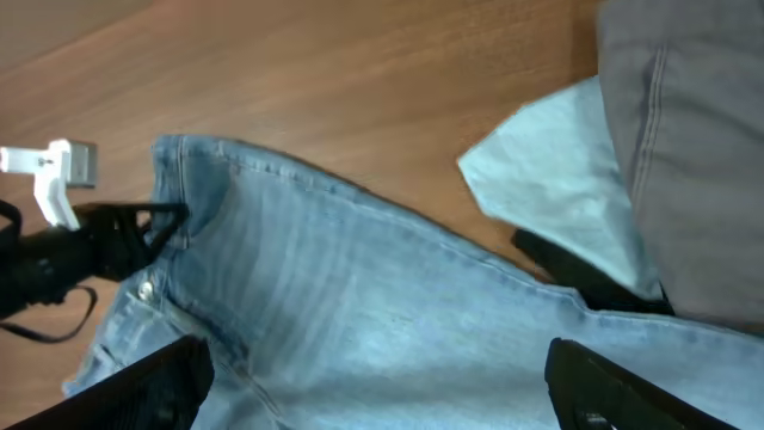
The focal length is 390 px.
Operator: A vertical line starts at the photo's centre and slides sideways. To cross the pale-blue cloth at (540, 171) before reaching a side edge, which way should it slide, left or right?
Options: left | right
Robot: right
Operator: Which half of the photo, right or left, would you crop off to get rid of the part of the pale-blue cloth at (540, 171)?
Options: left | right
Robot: right
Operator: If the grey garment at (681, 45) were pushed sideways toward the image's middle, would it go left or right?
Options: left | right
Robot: left
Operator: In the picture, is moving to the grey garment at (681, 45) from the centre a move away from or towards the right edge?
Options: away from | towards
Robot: towards
